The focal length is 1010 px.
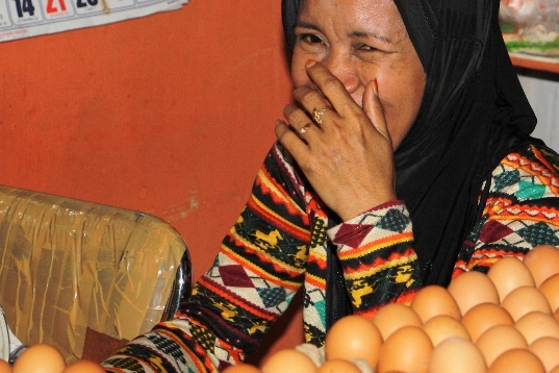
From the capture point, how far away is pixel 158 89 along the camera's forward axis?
3.19 m

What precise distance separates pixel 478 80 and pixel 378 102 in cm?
28

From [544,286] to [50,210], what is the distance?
3.95ft

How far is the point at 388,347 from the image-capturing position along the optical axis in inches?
49.1

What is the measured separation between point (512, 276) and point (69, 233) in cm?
110

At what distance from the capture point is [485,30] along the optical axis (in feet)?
6.39

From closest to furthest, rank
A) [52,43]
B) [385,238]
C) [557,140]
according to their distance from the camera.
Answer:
[385,238] < [52,43] < [557,140]

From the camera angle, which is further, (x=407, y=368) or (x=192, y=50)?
(x=192, y=50)

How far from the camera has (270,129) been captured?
3.49 metres

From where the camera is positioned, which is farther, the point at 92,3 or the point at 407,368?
the point at 92,3

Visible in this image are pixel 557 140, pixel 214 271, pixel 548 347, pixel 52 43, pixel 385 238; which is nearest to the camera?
pixel 548 347

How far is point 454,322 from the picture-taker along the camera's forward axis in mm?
1257

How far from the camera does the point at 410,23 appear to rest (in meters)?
1.81

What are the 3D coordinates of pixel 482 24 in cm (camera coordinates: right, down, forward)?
(39, -31, 193)

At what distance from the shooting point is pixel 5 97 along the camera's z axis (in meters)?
2.84

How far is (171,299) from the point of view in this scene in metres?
2.00

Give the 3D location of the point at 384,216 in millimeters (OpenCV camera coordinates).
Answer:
(178, 50, 1710)

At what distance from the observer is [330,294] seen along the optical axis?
2.01 m

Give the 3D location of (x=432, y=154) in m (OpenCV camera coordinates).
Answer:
(0.30, -0.06, 1.98)

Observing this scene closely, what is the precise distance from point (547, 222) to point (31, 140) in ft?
5.45

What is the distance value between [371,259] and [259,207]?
45 cm

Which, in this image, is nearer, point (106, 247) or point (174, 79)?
point (106, 247)

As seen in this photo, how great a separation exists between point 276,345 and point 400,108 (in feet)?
6.11
